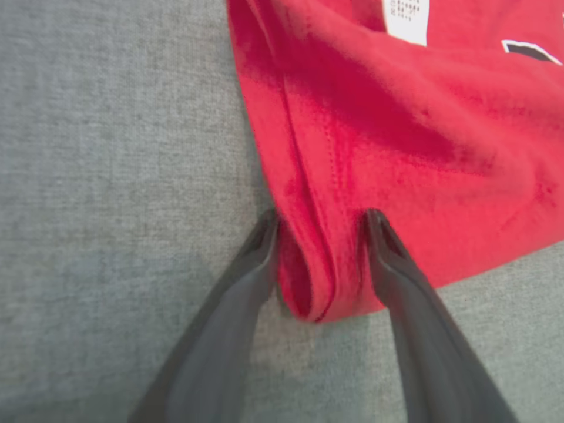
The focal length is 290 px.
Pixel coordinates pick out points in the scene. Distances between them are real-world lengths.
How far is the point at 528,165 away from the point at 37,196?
0.181m

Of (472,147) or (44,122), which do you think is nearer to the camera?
(44,122)

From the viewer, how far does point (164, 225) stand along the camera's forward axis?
85 mm

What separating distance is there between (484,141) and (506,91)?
0.112 feet

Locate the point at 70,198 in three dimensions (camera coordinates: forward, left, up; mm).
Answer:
(80, 55, 3)

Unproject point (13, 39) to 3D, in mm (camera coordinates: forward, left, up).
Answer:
(82, 75, 48)

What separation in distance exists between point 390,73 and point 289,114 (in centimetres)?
3.7

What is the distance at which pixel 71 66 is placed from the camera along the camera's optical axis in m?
0.084

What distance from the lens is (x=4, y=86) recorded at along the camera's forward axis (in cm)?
8.0

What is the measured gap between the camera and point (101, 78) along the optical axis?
0.086 m

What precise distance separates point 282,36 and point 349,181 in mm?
54

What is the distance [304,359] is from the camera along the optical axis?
90 millimetres

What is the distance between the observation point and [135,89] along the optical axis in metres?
0.087

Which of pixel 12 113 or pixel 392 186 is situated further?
pixel 392 186

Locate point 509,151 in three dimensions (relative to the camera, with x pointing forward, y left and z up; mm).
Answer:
(112, -98, 26)

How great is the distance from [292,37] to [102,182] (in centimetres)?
7.3

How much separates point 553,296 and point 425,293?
10.8 centimetres

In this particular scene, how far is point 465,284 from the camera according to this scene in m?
0.109

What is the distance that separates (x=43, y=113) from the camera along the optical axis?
0.081m

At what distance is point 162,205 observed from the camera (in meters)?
0.085

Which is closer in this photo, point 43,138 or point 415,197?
point 43,138
